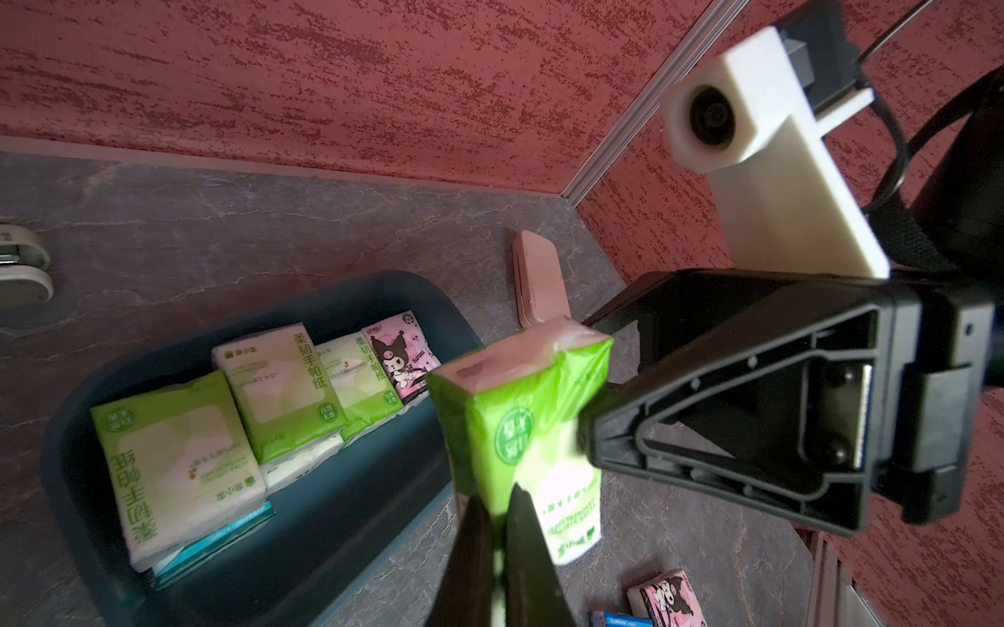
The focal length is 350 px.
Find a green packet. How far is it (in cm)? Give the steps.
Position in the image: (183, 468)
Edge pixels: (159, 390), (201, 537)
Size in pixels = sqrt((201 - 159)^2 + (537 - 390)^2) = 153 px
True size: about 7.3 cm
Depth = focal length * true size / size in pixels = 350 * 7.3 / 153 = 16.7 cm
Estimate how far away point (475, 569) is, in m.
0.07
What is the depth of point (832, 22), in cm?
10.4
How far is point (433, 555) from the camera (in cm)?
26.8
